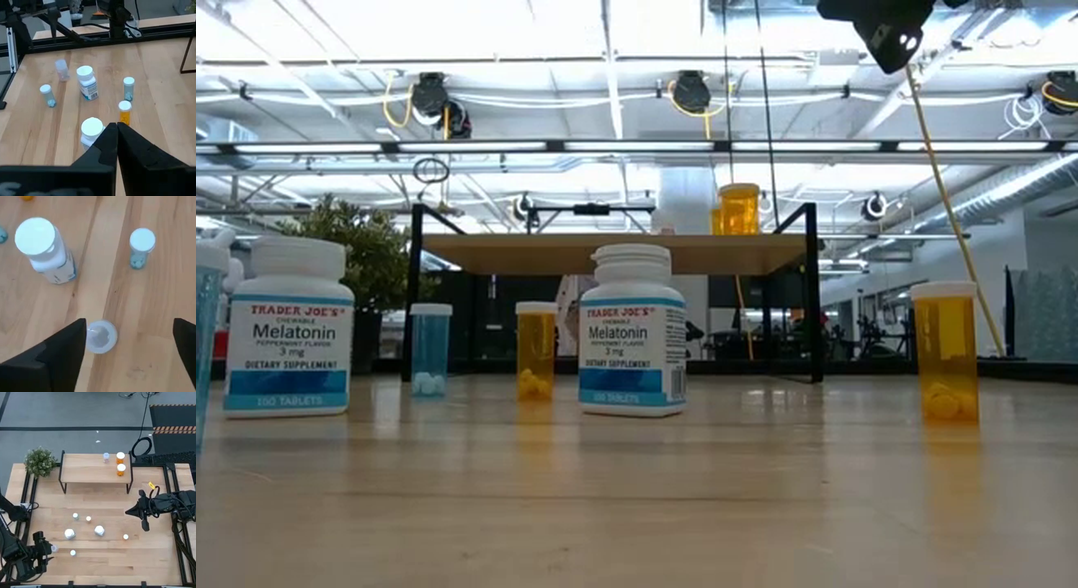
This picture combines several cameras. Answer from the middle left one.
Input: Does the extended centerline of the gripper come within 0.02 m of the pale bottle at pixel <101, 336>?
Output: no
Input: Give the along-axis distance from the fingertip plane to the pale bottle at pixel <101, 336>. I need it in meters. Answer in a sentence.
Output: Depth-wise, along the approach, the pale bottle at pixel <101, 336> lies in front of the fingers by 0.050 m.
